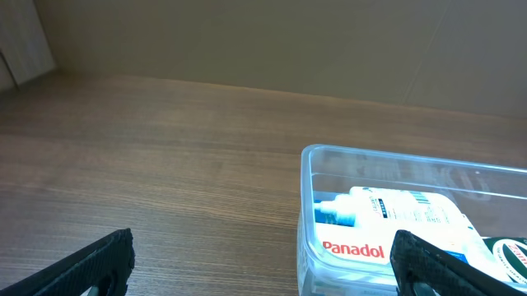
[request] Give the straight-line distance between the container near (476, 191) and the tool tip. Answer in centimetres. Round it. Tell me briefly.
[reply] Straight-line range from the fingertips to the container: 31 cm.
